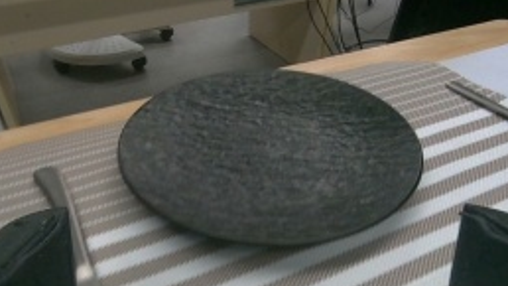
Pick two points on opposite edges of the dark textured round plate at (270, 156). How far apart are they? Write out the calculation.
Actual span ≈ 19.8 cm
Edges: (119, 157), (422, 157)
Span in pixels = 422 - 119 = 303 px
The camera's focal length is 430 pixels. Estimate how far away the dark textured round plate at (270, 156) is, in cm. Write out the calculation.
Distance = focal length · actual span / span in pixels = 430 · 19.8 / 303 = 28.1 cm
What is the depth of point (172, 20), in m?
1.33
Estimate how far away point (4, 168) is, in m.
0.32
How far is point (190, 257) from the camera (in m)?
0.25
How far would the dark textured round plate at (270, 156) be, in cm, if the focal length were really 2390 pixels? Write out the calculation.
Distance = focal length · actual span / span in pixels = 2390 · 19.8 / 303 = 156.2 cm
